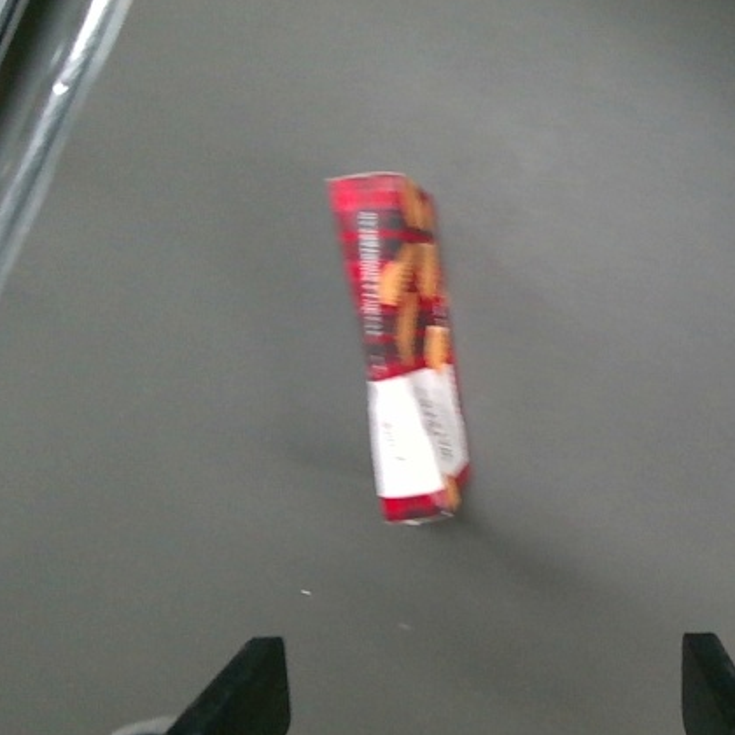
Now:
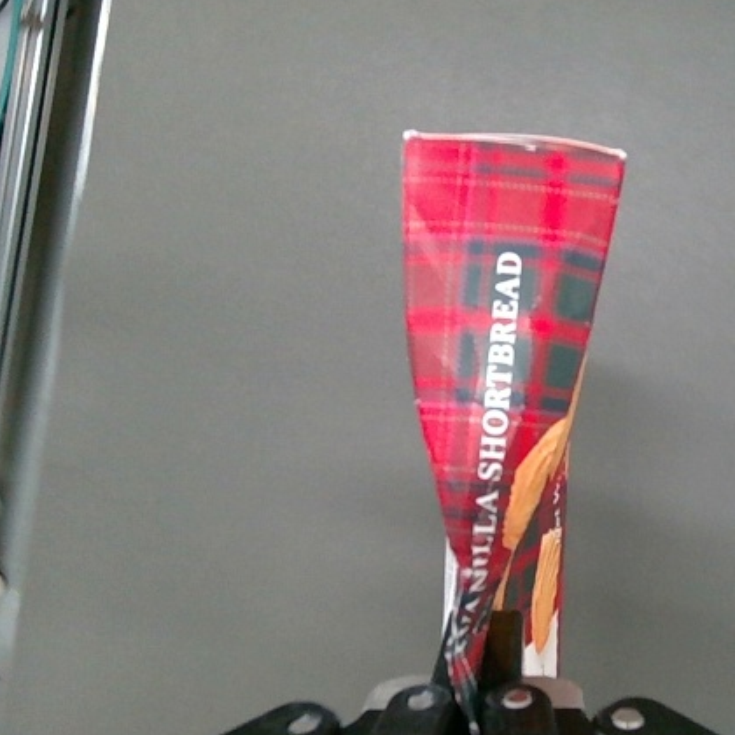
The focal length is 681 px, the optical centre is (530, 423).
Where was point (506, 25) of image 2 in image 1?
[485, 40]
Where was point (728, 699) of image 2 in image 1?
[532, 609]
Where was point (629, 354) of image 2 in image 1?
[519, 323]
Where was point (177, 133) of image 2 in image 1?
[194, 45]
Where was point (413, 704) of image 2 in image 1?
on the gripper
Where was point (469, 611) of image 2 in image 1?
moved
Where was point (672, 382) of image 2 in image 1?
[547, 353]
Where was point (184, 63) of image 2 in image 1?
out of view
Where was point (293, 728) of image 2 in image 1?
on the gripper
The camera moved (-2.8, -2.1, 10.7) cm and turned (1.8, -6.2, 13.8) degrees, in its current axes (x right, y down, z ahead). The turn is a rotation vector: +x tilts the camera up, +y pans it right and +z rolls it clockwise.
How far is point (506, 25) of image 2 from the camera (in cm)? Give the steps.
In image 1: (485, 40)
Lens distortion: small
Without the rotation = (485, 40) rotated by (-1.8, 6.2, -13.8) degrees = (473, 83)
Shift in y = 83 - 25 = 58 px
Pixels from centre = 83 - 423 = -340 px
Depth = (focal length * move down - pixels from centre * move ahead) / shift = (681 * (-2.1) - (-340) * 10.7) / 58 = (-1430.1 - (-3638)) / 58 = 2207.9 / 58 = 38.1 cm
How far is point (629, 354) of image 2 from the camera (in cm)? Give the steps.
In image 1: (519, 323)
Lens distortion: small
Without the rotation = (519, 323) rotated by (-1.8, 6.2, -13.8) degrees = (571, 341)
Shift in x = 571 - 629 = -58 px
Pixels from centre = 571 - 530 = 41 px
Depth = (focal length * move right - pixels from centre * move ahead) / shift = (681 * (-2.8) - 41 * 10.7) / (-58) = (-1906.8 - 438.7) / (-58) = -2345.5 / (-58) = 40.4 cm
